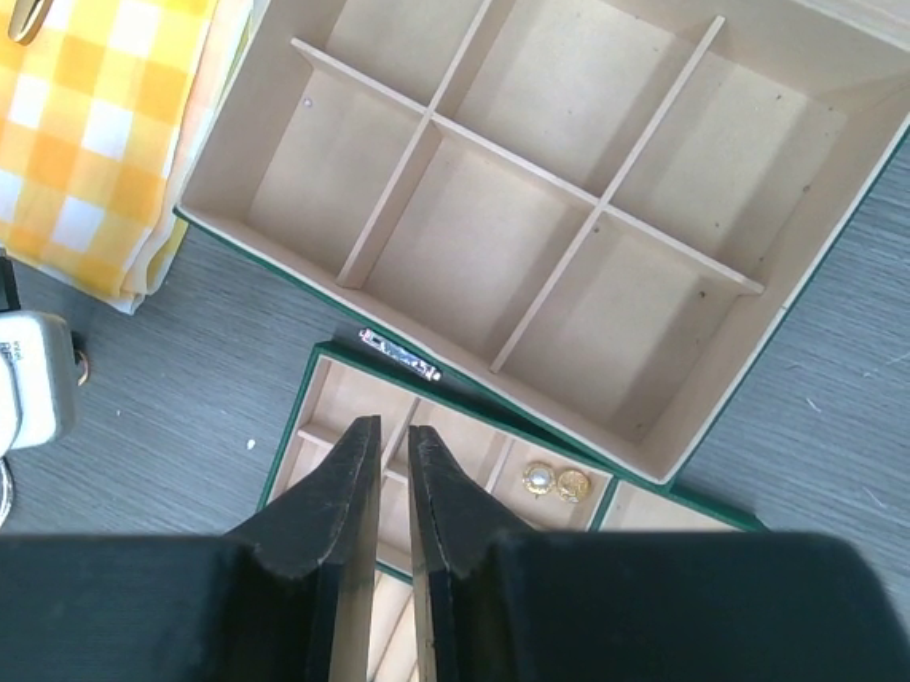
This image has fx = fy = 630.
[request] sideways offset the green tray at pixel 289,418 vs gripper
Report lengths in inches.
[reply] Left by 2.2 inches
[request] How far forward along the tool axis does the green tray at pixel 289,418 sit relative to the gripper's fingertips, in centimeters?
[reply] 10.3 centimeters
